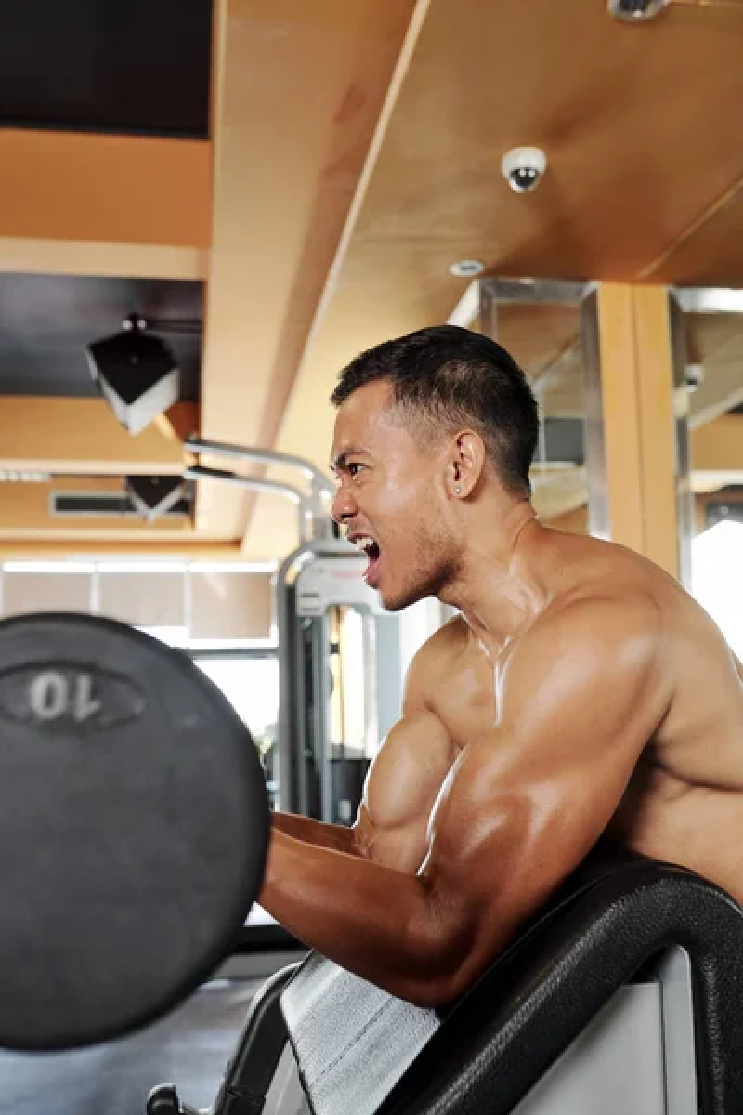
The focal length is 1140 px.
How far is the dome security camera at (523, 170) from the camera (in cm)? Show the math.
Endpoints: (523, 146), (523, 194)
Physical span ≈ 10.9 cm
Span in the image = 194 - 146 = 48 px
Depth = focal length * physical span / span in the image = 1140 * 10.9 / 48 = 258.9 cm
